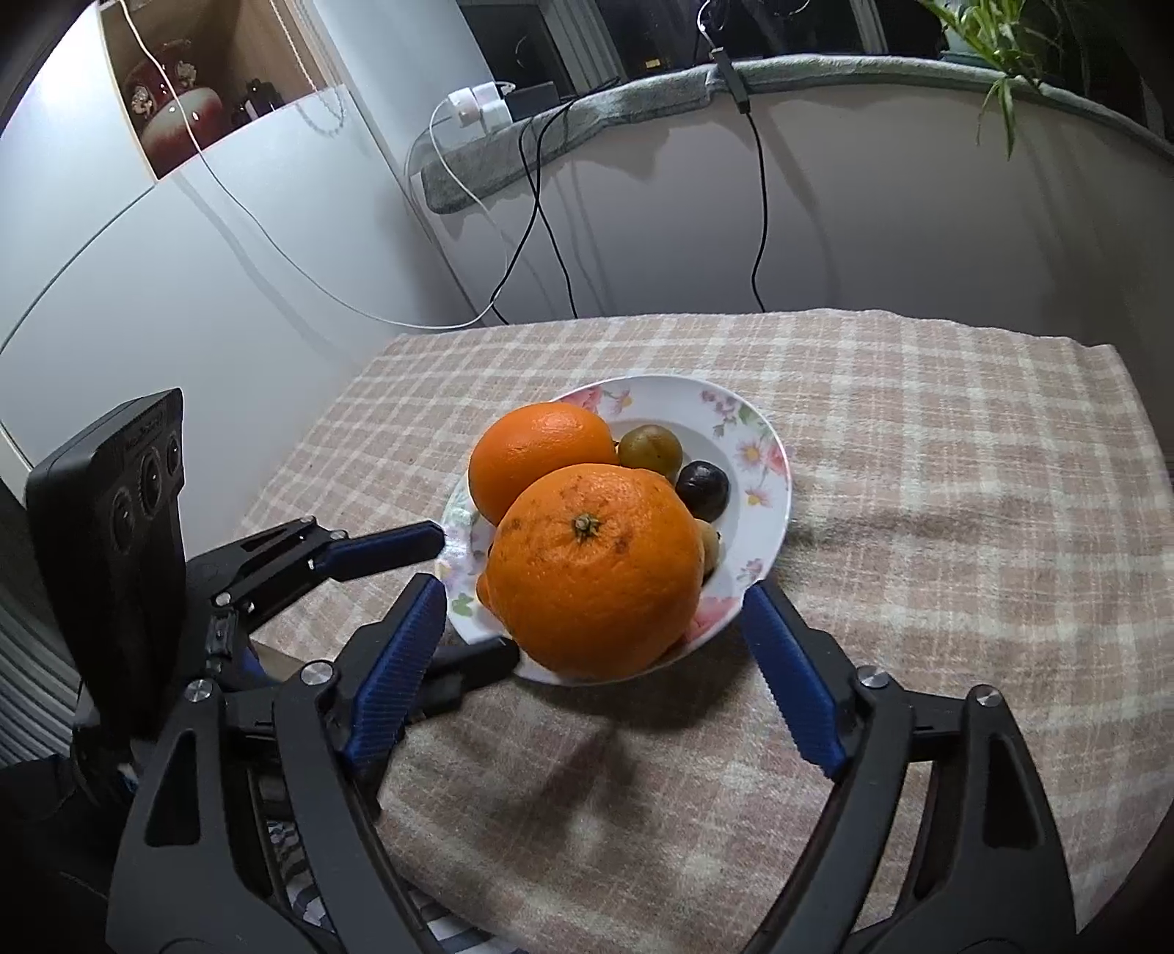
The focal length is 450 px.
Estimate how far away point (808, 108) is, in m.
0.28
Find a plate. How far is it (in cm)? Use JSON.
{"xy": [719, 428], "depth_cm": 22.8}
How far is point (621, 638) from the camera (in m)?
0.12
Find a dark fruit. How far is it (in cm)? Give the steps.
Position in the image: (703, 485)
Edge pixels: (683, 468), (724, 509)
Size in the image = sqrt((724 - 683)^2 + (509 - 468)^2) = 58 px
Physical size ≈ 2.8 cm
Distance from the camera = focal length * physical size / size in the image = 450 * 2.8 / 58 = 21.7 cm
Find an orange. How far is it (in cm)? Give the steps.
Position in the image: (532, 442)
Edge pixels: (469, 486), (600, 418)
Size in the image = sqrt((600 - 469)^2 + (486 - 418)^2) = 148 px
Physical size ≈ 7.2 cm
Distance from the camera = focal length * physical size / size in the image = 450 * 7.2 / 148 = 21.9 cm
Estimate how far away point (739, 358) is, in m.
0.30
